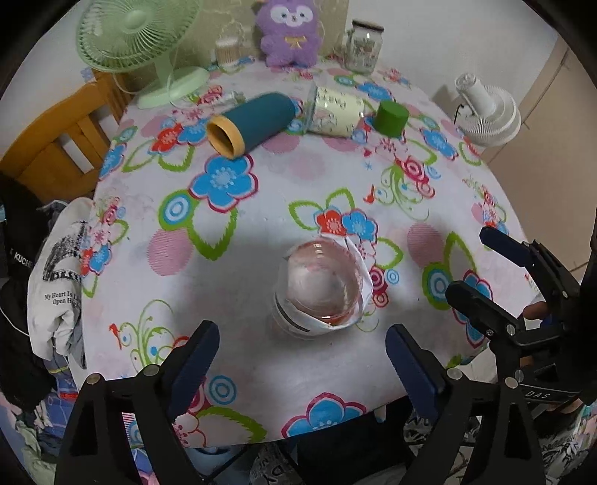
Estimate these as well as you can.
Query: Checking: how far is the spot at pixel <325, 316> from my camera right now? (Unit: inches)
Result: 5.4 in
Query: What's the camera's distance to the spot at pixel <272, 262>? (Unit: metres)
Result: 0.221 m
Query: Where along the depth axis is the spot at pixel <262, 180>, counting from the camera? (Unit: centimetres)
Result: 25.4 cm
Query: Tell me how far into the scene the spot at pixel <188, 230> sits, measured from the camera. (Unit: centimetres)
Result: 22.6 cm
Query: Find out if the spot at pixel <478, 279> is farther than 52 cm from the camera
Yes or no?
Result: no
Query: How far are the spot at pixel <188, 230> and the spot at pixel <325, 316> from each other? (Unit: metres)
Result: 0.176 m
